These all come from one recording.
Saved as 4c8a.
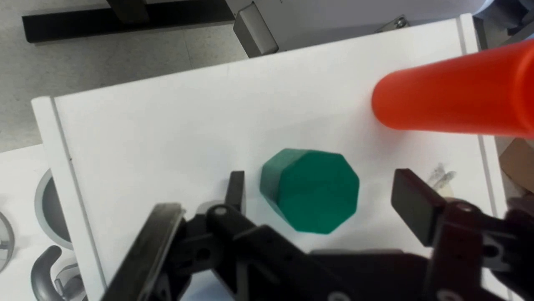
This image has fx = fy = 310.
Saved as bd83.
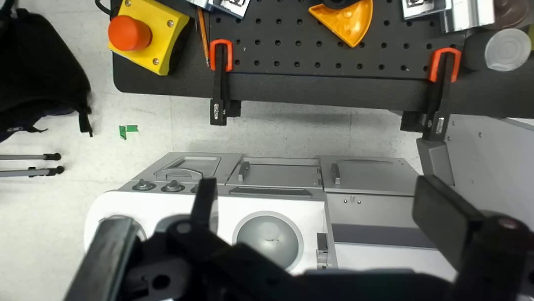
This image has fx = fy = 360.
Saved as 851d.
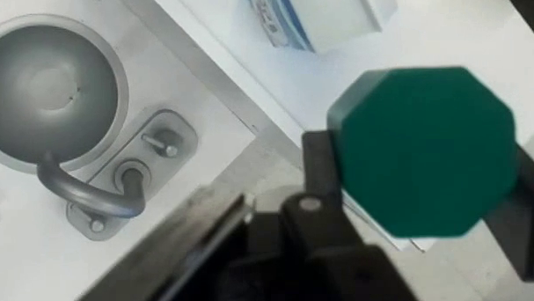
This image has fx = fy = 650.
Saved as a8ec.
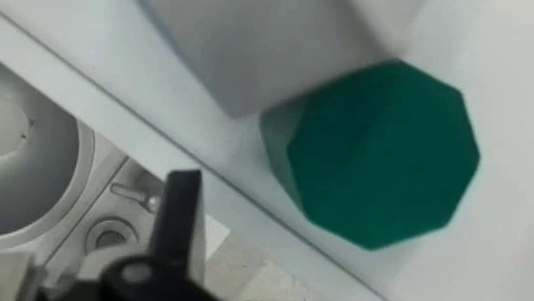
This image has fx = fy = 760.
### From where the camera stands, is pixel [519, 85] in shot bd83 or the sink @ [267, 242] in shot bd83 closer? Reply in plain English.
Pixel [519, 85] in shot bd83, I think.

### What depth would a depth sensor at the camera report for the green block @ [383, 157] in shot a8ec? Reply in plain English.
153 millimeters or so.

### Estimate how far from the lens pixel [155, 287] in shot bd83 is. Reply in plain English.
111 millimeters from the camera.

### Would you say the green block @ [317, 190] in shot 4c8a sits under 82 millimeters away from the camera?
No.

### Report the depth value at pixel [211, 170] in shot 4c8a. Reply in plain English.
Depth: 171 millimeters.

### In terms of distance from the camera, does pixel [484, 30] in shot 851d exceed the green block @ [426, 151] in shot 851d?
Yes.

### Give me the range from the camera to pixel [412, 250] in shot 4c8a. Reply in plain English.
197 millimeters from the camera.

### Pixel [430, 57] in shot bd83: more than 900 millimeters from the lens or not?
No.

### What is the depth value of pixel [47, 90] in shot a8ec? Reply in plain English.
Estimated at 181 millimeters.

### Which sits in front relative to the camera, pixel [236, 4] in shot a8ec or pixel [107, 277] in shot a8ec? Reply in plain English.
Closer: pixel [236, 4] in shot a8ec

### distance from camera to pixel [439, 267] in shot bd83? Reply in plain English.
The camera is 636 millimeters from pixel [439, 267] in shot bd83.

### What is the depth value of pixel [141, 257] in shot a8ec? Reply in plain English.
Around 121 millimeters.

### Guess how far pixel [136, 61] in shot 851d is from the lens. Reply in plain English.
I'd say 689 millimeters.

